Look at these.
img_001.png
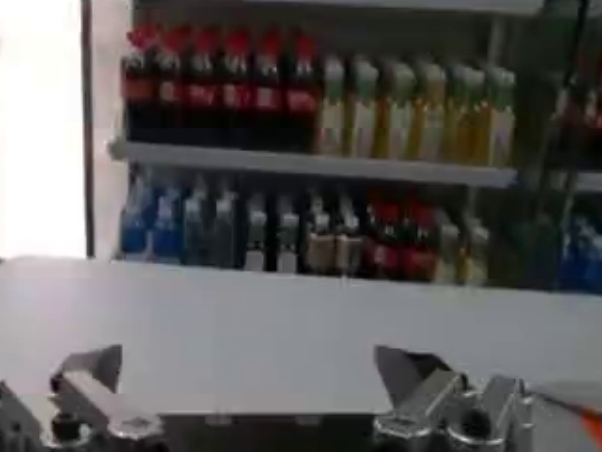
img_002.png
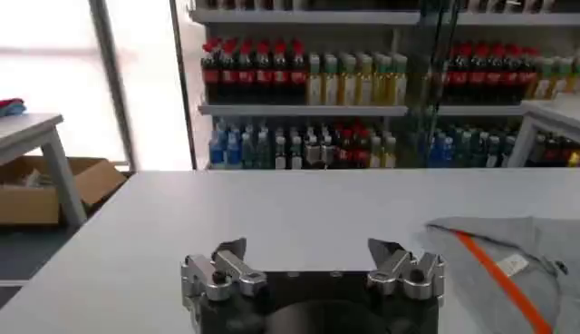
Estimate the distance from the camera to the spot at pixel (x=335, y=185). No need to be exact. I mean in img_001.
5 ft.
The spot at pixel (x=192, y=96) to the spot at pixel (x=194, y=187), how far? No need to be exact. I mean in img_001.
~1 ft
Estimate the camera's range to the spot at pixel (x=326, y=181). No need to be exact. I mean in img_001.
It's 5 ft away.
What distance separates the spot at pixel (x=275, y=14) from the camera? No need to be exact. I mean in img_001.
About 5 ft.
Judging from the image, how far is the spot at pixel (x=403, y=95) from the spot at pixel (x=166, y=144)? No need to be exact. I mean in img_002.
Looks like 5 ft.
